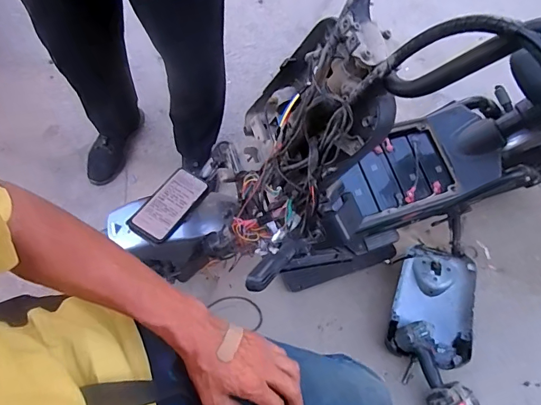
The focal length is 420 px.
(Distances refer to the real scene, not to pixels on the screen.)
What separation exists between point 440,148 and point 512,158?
0.21m

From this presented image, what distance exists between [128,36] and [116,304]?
1.25 m

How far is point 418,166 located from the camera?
103.0cm

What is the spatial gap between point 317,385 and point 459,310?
0.68 metres

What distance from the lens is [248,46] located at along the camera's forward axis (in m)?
1.56

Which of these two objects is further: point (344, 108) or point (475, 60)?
point (344, 108)

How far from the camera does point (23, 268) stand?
0.43 m

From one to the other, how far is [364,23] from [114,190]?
37.18 inches

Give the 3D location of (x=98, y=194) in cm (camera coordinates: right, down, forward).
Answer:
(-50.2, -2.4, 124.1)

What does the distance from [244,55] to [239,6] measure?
0.28 metres

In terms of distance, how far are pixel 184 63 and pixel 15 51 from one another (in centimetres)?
91.0

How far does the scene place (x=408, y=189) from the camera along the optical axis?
100.3 centimetres

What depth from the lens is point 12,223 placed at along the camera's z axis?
15.53 inches

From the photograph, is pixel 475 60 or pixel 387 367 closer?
pixel 475 60

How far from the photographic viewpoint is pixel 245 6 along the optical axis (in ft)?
5.48

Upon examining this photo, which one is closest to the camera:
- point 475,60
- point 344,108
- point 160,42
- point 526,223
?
point 475,60

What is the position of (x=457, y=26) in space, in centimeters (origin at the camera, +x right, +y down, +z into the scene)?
(16.8, -15.8, 37.0)

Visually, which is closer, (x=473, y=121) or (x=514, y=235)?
(x=473, y=121)

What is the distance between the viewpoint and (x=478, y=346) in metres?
1.11

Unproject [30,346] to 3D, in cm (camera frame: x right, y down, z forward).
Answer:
(-22.4, 13.5, 40.0)

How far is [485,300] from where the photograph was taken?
3.847 ft

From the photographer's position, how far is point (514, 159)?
42.33 inches

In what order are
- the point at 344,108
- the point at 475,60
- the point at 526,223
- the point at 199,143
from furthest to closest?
the point at 526,223
the point at 199,143
the point at 344,108
the point at 475,60
